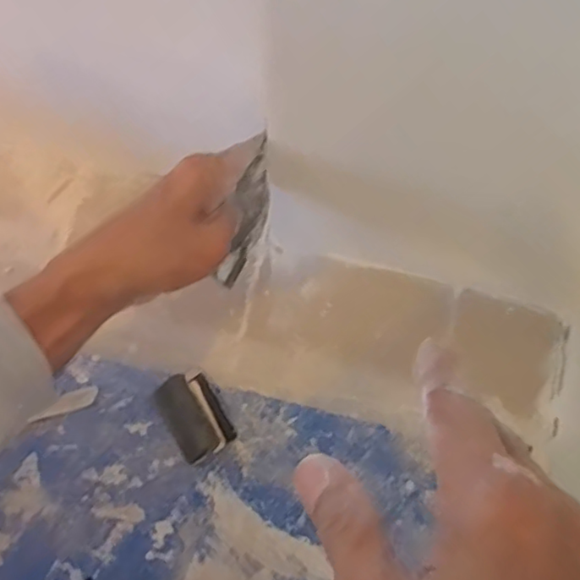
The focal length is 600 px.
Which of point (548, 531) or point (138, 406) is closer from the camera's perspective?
point (548, 531)

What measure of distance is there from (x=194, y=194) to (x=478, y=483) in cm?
23.1

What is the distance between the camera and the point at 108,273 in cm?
33.4

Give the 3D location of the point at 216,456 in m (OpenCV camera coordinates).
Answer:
(-0.069, 0.157, 0.568)

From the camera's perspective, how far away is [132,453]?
1.858 feet

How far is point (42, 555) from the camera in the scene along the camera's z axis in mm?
545

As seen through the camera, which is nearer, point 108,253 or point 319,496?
point 319,496

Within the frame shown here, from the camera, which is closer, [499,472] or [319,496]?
[499,472]

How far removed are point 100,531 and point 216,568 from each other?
11.2 cm

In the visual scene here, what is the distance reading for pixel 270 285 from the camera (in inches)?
23.94

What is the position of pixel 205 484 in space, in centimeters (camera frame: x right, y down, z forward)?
(-7.9, 18.1, 56.1)

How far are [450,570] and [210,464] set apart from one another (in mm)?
423

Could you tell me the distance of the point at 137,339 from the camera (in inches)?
23.44

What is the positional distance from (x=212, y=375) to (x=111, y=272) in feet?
0.88

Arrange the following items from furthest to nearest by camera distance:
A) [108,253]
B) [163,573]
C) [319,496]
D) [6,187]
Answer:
[6,187] → [163,573] → [108,253] → [319,496]

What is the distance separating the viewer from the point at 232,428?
573mm

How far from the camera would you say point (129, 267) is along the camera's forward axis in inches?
13.24

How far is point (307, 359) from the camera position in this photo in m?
0.59

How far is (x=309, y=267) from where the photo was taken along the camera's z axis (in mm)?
612

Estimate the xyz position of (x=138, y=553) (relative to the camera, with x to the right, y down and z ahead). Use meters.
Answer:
(-0.138, 0.240, 0.548)

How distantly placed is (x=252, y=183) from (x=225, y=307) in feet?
0.69

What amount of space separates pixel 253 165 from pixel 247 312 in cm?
22.4

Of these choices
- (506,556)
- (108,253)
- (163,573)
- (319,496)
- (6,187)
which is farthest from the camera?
(6,187)
